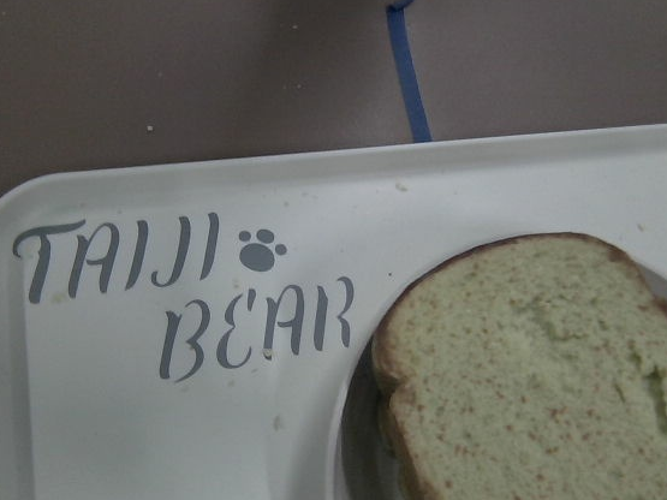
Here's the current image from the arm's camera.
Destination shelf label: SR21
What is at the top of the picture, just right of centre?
A narrow blue strip
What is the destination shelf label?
The destination shelf label is SR21.
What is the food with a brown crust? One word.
Bread
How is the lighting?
The lighting is rather dim and dull.
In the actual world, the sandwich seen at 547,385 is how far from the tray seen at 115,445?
5.9 inches
